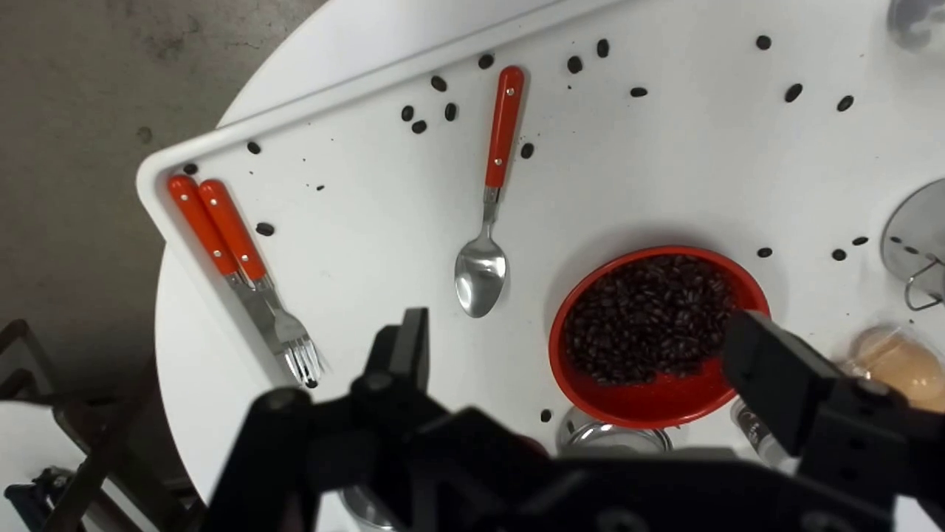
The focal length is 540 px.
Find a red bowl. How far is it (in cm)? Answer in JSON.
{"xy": [658, 405], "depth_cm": 44.8}
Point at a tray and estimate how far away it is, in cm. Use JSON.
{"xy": [706, 165], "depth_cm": 40.7}
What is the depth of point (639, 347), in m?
0.451
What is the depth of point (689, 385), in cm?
44.6
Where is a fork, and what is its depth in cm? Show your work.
Position in the image: (303, 357)
Endpoints: (203, 182), (317, 382)
Size in pixels = sqrt((317 - 203)^2 + (382 - 182)^2) = 230 px
True size: about 20.2 cm
Depth = focal length * true size / size in pixels = 540 * 20.2 / 230 = 47.4 cm
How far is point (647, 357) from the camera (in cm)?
45.4
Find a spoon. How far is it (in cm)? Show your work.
Position in the image: (480, 270)
Endpoints: (470, 316), (524, 73)
Size in pixels = sqrt((524 - 470)^2 + (316 - 73)^2) = 249 px
True size: about 19.9 cm
Depth = focal length * true size / size in pixels = 540 * 19.9 / 249 = 43.2 cm
